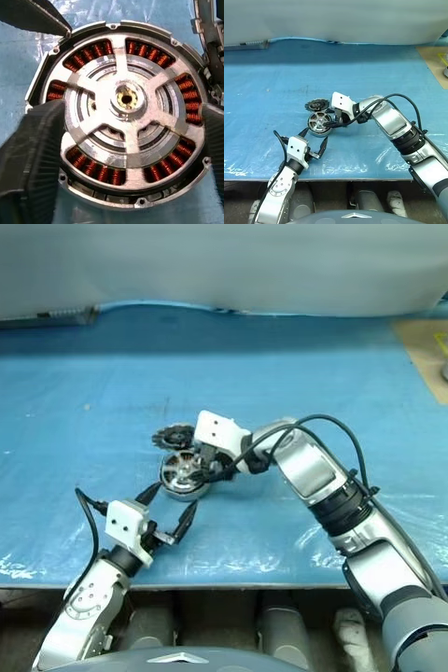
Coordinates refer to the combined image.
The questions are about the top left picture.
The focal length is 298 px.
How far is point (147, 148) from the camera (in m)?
0.134
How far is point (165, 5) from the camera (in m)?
0.212
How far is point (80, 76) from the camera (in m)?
0.146
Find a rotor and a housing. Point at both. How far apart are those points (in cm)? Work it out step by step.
Rotor: pixel (123, 99), depth: about 14.3 cm
Housing: pixel (125, 125), depth: about 13.7 cm
Gap in the image plane: about 1.2 cm
Depth gap = 14.3 - 13.7 = 0.6 cm
Total distance = sqrt(gap in the image plane^2 + depth gap^2) = sqrt(1.2^2 + 0.6^2) = 1.3 cm
